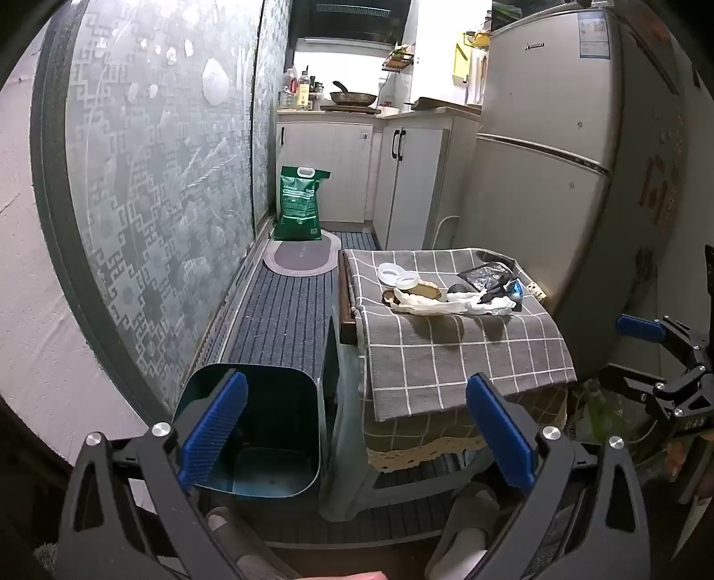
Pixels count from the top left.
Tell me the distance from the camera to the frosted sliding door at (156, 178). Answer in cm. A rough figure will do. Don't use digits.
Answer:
thirty-eight centimetres
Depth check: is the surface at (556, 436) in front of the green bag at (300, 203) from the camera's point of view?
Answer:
yes
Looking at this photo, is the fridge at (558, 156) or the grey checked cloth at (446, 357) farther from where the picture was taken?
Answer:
the fridge
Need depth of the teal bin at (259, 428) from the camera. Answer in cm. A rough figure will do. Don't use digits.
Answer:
fifty centimetres
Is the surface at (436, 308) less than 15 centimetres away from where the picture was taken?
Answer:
no
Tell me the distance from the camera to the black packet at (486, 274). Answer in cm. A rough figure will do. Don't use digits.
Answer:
thirty-four centimetres
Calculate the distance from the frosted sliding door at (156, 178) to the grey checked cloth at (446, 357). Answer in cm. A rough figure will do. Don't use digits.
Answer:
fifty-five centimetres
